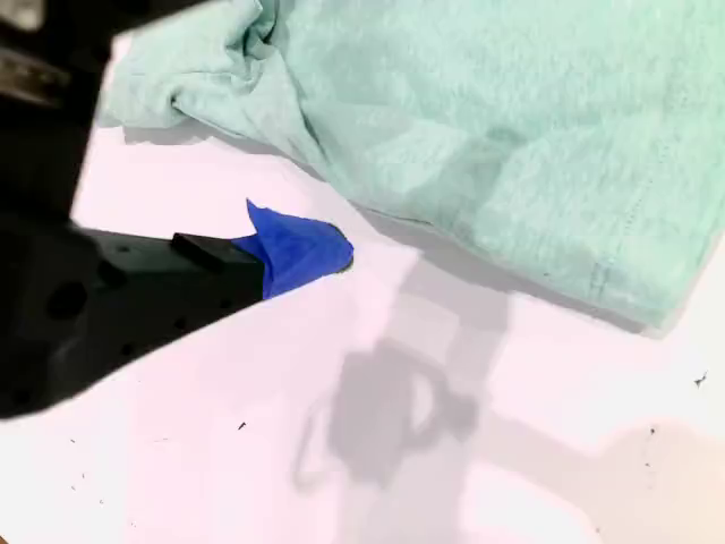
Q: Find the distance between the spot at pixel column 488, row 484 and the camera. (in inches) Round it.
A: 6 in
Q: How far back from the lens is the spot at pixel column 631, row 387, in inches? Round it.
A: 5 in
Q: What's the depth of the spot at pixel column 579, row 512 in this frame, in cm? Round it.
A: 13 cm
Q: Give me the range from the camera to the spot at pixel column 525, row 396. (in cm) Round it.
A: 15 cm
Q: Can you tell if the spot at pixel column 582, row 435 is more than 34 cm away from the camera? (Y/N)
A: N
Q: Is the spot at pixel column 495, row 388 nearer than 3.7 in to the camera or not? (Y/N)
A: N
